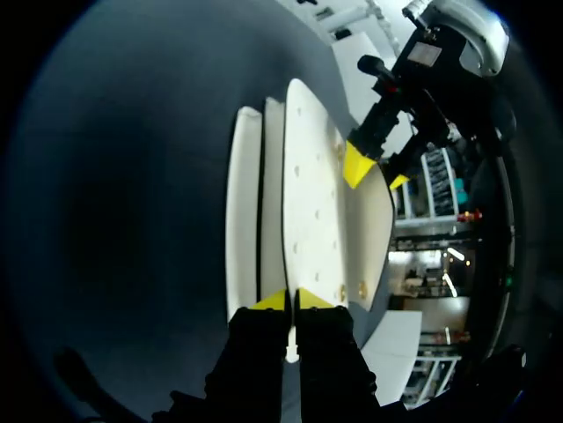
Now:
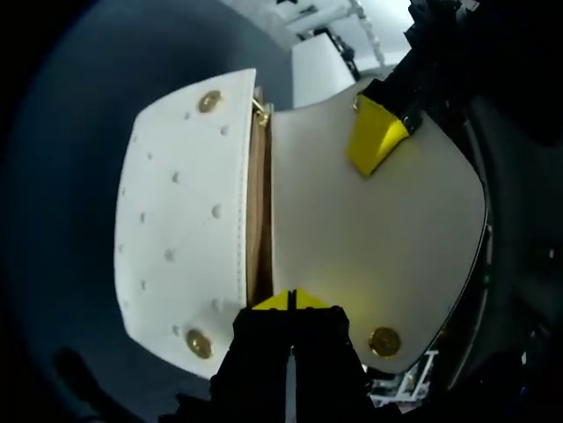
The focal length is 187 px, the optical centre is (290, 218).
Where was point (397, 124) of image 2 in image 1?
moved
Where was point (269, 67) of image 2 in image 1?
[321, 60]
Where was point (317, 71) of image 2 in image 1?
hidden
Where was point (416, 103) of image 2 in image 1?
on the gripper
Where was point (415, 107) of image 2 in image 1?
on the gripper
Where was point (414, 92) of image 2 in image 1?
on the gripper
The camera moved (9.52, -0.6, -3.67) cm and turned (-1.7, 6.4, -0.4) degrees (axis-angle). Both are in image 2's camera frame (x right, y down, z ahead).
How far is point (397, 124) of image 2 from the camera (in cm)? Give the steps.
Match in image 1: it moved, so can't triangulate
Depth by eye ≈ 7.1 cm
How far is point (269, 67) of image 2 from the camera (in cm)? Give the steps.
Match in image 1: (321, 60)
Lens distortion: too large to triangulate
Depth by eye ≈ 36.0 cm
